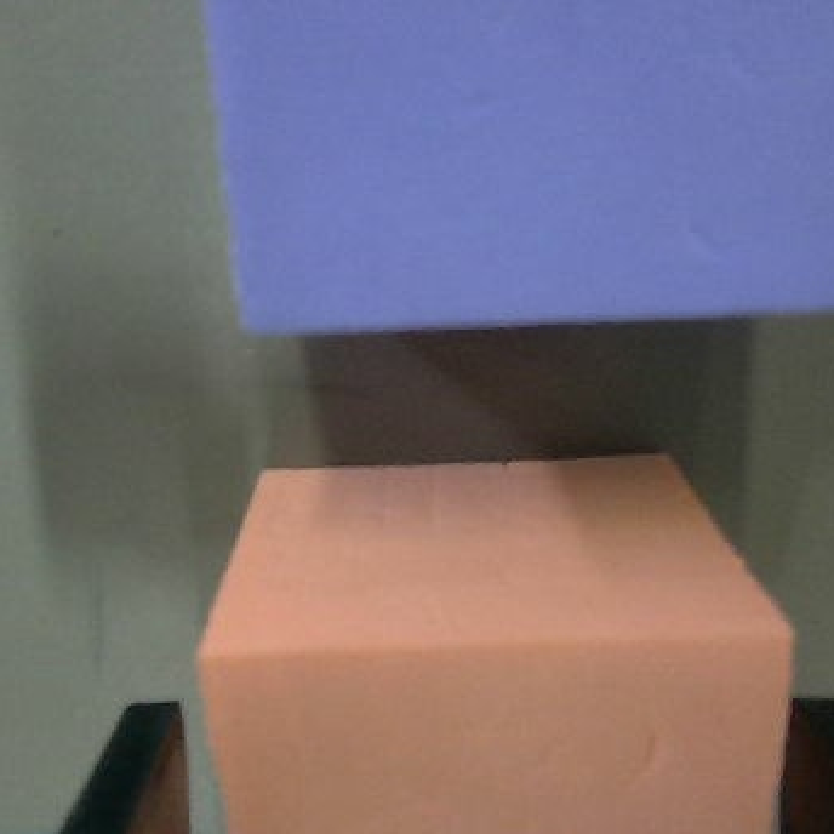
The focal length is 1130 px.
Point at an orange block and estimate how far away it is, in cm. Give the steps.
Location: (495, 735)
Edge pixels: (214, 752), (781, 752)
Span in pixels = 781 − 214 = 567 px
Physical span ≈ 6.0 cm
Distance from the camera = focal length × physical span / span in pixels = 1130 × 6.0 / 567 = 12.0 cm
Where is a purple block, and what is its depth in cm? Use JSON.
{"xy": [566, 105], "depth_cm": 9.6}
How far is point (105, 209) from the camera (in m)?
0.158
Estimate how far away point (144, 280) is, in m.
0.161
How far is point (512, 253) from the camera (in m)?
0.100
